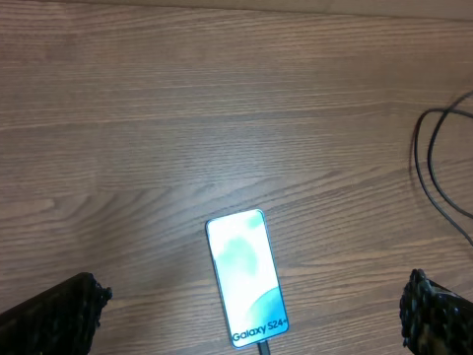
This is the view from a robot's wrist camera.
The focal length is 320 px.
How far does the smartphone at (253,306) sit from the gripper fingertips? Use cm. Just the number. 32.5
